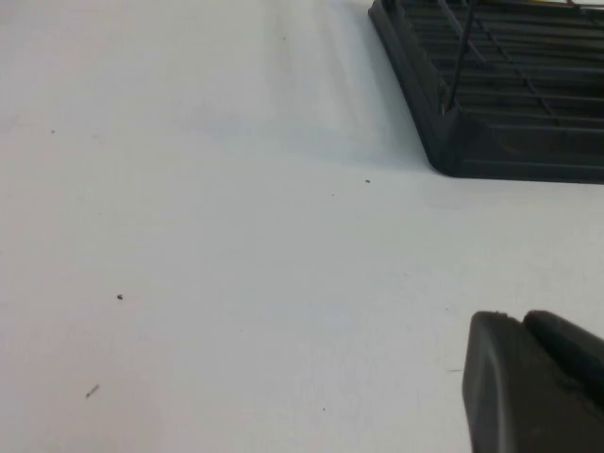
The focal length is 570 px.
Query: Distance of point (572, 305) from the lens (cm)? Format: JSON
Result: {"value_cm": 32.0}
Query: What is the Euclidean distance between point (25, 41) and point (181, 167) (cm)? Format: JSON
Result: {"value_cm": 28.0}
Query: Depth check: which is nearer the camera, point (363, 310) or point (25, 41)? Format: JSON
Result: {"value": "point (363, 310)"}
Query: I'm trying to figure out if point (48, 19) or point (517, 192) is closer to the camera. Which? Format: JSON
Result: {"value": "point (517, 192)"}
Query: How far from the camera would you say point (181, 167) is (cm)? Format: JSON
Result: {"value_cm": 40.9}
